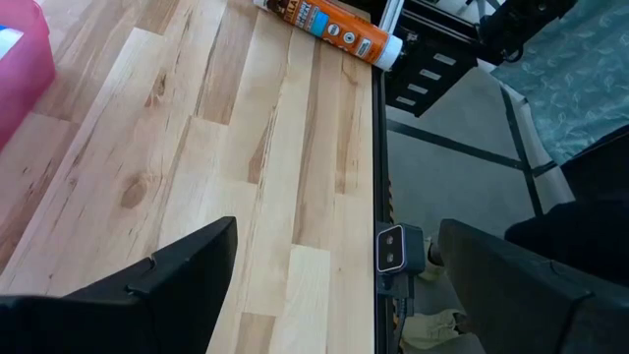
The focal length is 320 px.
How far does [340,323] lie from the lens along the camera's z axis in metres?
0.31

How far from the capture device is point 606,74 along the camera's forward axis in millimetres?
1816

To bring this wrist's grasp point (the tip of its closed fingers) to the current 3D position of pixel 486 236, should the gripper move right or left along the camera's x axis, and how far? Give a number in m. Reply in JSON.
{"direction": "right", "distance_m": 0.038}

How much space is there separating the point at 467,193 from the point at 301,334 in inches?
64.47

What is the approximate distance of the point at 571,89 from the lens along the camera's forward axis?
201.1 cm

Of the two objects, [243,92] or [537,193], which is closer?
[243,92]

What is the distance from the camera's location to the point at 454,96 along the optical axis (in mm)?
2052

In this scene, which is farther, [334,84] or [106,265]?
[334,84]

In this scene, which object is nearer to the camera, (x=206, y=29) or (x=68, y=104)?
(x=68, y=104)

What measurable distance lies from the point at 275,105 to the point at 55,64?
23.3cm

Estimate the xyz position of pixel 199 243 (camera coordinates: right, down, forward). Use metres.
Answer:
(-0.031, 0.017, 0.083)

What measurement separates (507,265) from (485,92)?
98.11 inches

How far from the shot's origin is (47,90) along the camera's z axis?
1.021ft

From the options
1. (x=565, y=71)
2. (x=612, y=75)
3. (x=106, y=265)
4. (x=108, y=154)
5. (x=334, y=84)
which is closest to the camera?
(x=106, y=265)

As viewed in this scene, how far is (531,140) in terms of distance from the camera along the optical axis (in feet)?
7.08

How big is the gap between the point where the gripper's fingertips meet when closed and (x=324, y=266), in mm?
235

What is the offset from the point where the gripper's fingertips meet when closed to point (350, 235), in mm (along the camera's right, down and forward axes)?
(28, 44, 251)

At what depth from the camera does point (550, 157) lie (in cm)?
211.3

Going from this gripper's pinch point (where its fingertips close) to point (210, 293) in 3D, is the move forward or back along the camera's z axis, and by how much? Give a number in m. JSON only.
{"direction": "back", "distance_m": 0.025}

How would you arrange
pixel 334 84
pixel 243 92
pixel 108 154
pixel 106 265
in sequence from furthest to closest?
pixel 334 84 → pixel 243 92 → pixel 108 154 → pixel 106 265

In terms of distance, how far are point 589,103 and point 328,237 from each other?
231.9 centimetres

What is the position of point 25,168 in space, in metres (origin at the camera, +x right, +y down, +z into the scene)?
(-0.255, -0.010, 0.275)

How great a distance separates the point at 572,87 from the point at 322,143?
7.681ft

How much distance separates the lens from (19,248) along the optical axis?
0.25m

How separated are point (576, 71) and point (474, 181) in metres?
1.05

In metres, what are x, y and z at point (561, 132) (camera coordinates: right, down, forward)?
(1.592, -0.309, 2.048)

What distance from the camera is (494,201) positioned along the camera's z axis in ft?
5.76
